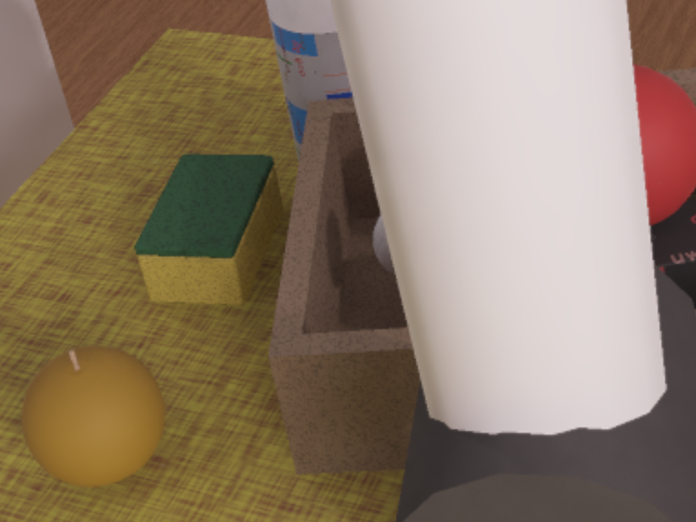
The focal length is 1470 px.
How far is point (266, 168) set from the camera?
813 millimetres

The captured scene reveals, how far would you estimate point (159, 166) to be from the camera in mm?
899

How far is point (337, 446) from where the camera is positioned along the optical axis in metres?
0.672

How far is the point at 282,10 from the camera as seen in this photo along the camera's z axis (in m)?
0.774

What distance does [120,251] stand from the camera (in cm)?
83.8
